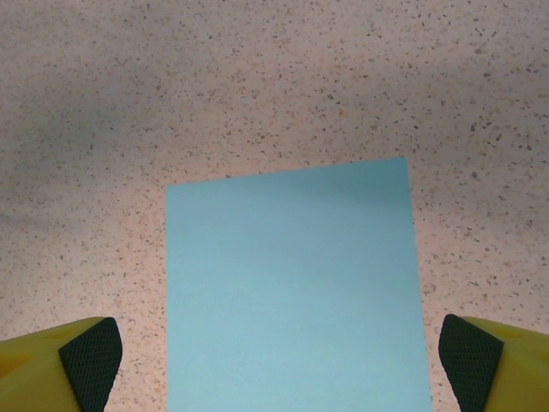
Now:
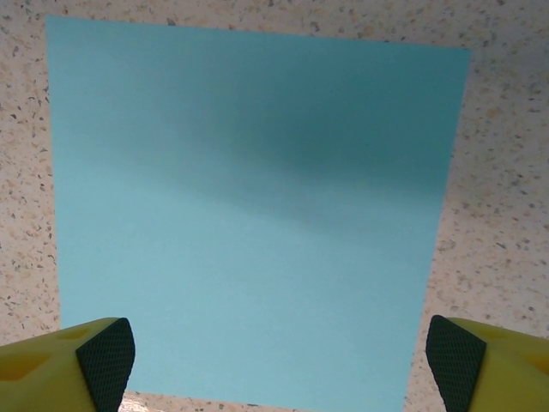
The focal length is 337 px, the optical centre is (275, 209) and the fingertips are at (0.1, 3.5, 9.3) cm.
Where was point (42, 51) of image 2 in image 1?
[163, 203]
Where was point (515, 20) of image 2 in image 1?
[428, 134]
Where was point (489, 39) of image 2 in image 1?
[416, 148]
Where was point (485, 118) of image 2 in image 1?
[429, 194]
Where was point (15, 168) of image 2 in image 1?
[146, 271]
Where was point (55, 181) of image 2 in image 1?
[166, 276]
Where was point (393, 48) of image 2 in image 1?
[356, 165]
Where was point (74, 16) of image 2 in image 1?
[179, 183]
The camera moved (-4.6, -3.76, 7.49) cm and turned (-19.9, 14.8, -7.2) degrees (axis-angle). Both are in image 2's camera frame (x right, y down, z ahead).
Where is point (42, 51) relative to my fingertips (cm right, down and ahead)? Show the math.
In image 1: (163, 203)
Lens distortion: small
Corrected for the turn = (163, 203) rotated by (19.9, -14.8, 7.2) degrees = (49, 46)
Parallax in x = 49 - 42 = 7 px, too small to triangulate
Depth: about 15.3 cm
Right of the camera: about -10.7 cm
Down from the camera: about -7.3 cm
From the fingertips = (right, down, depth) - fingertips = (-10.7, -7.3, 15.3) - (0.1, 3.5, 9.3) = (-10.8, -10.8, 6.0) cm
Between the fingers? no
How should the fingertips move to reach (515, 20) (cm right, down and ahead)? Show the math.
In image 1: (428, 134)
Lens distortion: small
Corrected for the turn = (428, 134) rotated by (19.9, -14.8, 7.2) degrees = (361, 25)
Parallax in x = 361 - 515 = -154 px
Pixels from centre = 361 - 275 = 86 px
Depth = (focal length * move right - pixels from centre * move ahead) / parallax = (337 * (-4.6) - 86 * 7.49) / (-154) = (-1550.2 - 644.14) / (-154) = -2194.34 / (-154) = 14.2 cm
Right of the camera: about 10.2 cm
Down from the camera: about -8.1 cm
From the fingertips = (right, down, depth) - fingertips = (10.2, -8.1, 14.2) - (0.1, 3.5, 9.3) = (10.1, -11.6, 4.9) cm
Between the fingers? no
